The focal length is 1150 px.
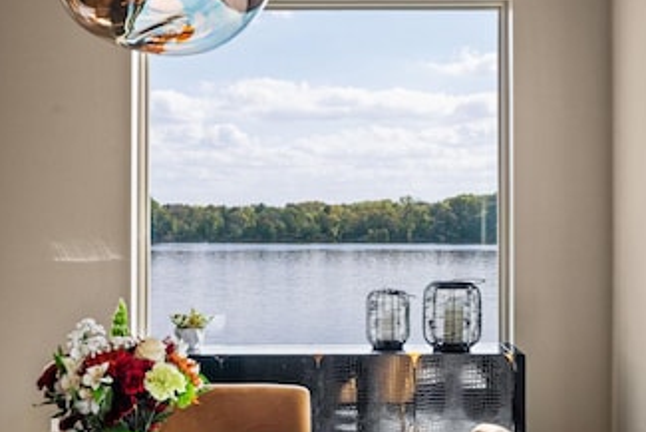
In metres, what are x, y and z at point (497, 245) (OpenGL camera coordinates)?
(0.80, -0.14, -5.20)

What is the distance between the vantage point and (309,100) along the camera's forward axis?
5301mm

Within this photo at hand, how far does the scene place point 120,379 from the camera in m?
2.06

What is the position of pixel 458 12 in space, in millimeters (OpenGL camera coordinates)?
(614, 920, -5207)

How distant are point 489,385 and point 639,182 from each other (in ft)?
3.34

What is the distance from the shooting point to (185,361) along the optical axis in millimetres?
2156

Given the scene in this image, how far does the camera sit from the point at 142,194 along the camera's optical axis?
5.24 m

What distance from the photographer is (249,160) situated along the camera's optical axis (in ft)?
17.4

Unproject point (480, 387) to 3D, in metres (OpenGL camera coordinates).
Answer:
(0.64, -0.70, -4.68)

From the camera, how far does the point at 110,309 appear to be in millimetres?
5122

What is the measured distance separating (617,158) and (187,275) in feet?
6.50

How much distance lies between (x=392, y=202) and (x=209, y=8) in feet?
11.1

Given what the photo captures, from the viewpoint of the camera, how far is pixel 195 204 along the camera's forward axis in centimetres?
529

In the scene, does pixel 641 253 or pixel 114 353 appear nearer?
pixel 114 353

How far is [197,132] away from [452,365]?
1.60 m

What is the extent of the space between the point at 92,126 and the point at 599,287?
2.34 meters

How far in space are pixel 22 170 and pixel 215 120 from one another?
880mm

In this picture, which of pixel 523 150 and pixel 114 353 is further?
pixel 523 150

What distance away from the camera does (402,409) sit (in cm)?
466

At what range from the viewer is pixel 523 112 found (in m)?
5.03
